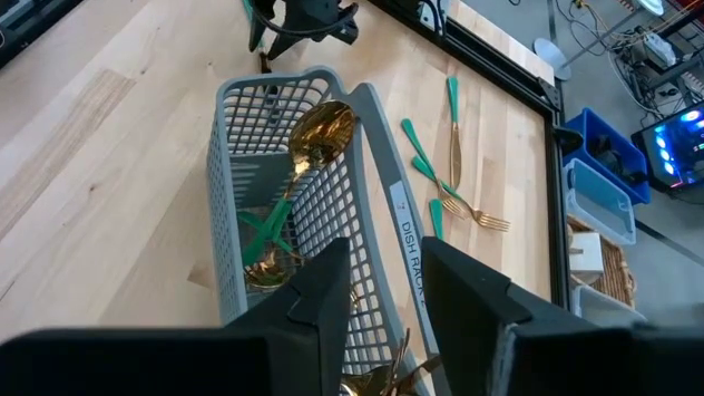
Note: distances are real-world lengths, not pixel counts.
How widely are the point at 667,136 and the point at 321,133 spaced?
11.516ft

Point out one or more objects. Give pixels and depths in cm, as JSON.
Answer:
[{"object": "gold spoon", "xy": [320, 138], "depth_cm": 25.4}, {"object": "caddy", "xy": [320, 210], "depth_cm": 32.7}]

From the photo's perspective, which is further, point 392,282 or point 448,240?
point 448,240

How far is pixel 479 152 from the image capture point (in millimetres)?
598

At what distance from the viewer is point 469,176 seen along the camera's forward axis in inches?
22.18

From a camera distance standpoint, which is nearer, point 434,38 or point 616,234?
point 434,38

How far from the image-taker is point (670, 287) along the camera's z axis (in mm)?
2282

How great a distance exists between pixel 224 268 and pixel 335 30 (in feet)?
0.93

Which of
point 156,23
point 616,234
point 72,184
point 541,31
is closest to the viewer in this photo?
point 72,184

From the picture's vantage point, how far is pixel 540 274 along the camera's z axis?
0.55 meters

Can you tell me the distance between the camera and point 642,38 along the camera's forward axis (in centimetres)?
337.6

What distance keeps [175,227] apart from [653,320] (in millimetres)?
2647

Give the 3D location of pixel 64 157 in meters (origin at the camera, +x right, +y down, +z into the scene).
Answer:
(-0.264, -0.037, 0.330)

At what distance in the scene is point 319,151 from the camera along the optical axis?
265 millimetres

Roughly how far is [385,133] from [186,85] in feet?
0.94

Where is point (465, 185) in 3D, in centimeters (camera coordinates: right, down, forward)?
(17.2, -1.9, 55.1)

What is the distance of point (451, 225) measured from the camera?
0.51 m

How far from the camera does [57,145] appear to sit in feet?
1.08
